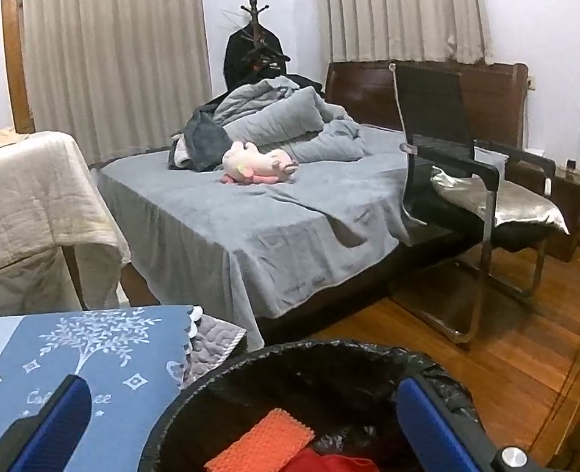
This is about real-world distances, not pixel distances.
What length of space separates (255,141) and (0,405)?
5.194ft

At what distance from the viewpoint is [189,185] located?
1464mm

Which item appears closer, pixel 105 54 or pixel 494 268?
pixel 494 268

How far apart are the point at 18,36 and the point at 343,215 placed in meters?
2.590

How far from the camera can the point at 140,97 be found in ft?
8.484

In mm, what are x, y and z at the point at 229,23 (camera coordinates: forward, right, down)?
(2865, -465, -1870)

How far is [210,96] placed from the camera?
2.962 meters

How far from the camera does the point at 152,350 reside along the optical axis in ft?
1.556

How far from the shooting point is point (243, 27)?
2935 mm

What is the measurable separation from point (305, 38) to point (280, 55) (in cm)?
43.1

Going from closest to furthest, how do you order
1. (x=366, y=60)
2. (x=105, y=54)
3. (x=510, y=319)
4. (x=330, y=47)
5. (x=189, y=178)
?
(x=510, y=319) < (x=189, y=178) < (x=105, y=54) < (x=366, y=60) < (x=330, y=47)

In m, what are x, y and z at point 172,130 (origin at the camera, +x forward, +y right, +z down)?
(2.835, -0.919, -0.864)

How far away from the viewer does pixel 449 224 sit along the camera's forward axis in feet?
3.906

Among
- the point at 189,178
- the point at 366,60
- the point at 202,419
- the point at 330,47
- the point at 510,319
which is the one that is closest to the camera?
the point at 202,419

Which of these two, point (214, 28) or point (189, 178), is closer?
point (189, 178)

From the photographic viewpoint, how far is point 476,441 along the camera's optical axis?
3.10 inches

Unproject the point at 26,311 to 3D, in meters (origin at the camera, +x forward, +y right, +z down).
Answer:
(1.425, -1.241, 0.334)

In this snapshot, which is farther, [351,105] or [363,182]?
[351,105]

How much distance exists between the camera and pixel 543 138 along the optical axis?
1.902 meters

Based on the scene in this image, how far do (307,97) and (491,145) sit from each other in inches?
33.75

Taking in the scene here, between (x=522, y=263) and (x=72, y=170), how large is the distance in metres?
1.979

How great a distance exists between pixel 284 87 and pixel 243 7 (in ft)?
5.497

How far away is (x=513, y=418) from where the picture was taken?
85.4cm
